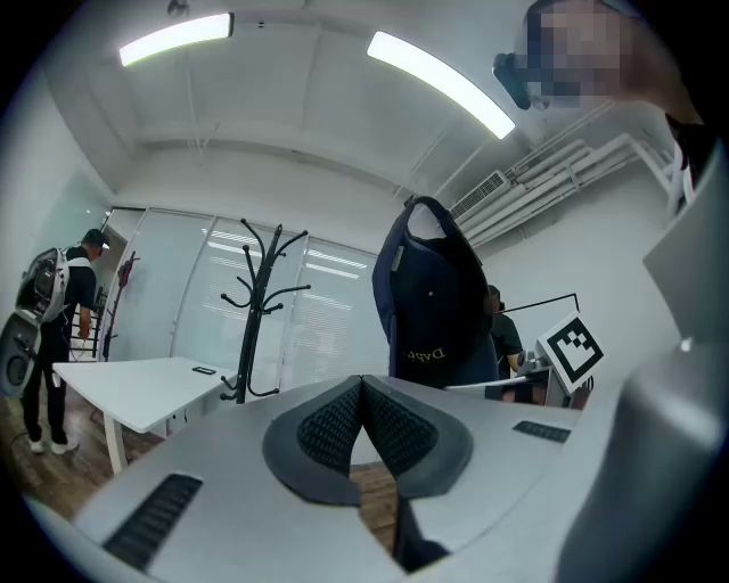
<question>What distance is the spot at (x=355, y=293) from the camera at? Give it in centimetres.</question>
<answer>169.4 centimetres</answer>
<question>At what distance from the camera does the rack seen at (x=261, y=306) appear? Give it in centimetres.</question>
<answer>52.5 centimetres</answer>
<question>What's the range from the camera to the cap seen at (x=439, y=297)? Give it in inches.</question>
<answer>8.0 inches</answer>
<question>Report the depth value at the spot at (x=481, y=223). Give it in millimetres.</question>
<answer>1720 millimetres</answer>
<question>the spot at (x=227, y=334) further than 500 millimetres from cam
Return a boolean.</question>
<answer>True</answer>
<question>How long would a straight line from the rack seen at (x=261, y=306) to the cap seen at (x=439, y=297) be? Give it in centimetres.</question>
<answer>54.4 centimetres</answer>
